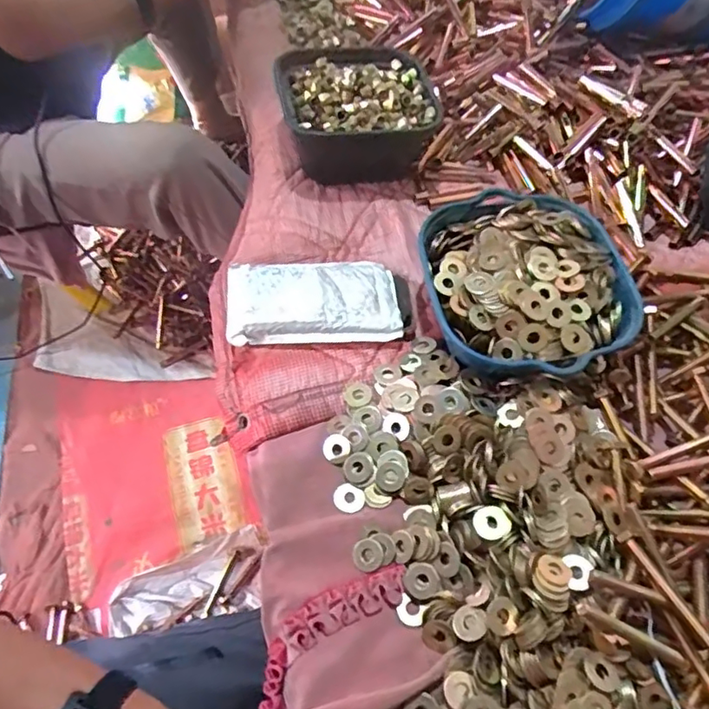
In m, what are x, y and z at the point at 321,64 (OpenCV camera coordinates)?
(-0.038, -0.337, 0.669)

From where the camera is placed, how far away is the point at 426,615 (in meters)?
0.425

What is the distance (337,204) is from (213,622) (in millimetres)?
435

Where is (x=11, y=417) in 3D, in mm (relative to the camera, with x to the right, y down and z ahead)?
(-596, 109, 986)

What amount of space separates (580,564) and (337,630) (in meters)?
0.186

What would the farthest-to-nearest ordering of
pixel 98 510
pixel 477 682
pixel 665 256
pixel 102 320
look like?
pixel 102 320 > pixel 98 510 > pixel 665 256 > pixel 477 682

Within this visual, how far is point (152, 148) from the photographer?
0.739 m

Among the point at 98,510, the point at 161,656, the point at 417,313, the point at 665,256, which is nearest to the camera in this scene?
the point at 161,656

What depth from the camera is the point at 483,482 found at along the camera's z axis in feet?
1.508

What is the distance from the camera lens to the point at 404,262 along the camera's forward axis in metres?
0.605

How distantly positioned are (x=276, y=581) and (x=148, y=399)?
0.649 m

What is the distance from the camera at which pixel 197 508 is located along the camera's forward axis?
3.030 feet

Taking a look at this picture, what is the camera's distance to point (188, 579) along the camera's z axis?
87.1 centimetres

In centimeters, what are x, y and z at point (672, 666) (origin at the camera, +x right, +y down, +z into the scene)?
(22.5, 22.2, 41.1)

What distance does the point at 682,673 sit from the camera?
1.339 ft

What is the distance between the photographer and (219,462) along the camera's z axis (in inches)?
37.84

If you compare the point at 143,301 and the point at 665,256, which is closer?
the point at 665,256

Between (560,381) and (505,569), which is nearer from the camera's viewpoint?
(505,569)

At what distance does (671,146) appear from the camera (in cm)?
65.6

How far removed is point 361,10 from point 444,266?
0.544m

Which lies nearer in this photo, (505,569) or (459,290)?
(505,569)

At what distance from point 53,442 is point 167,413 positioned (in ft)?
0.625

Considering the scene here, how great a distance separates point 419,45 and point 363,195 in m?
0.290
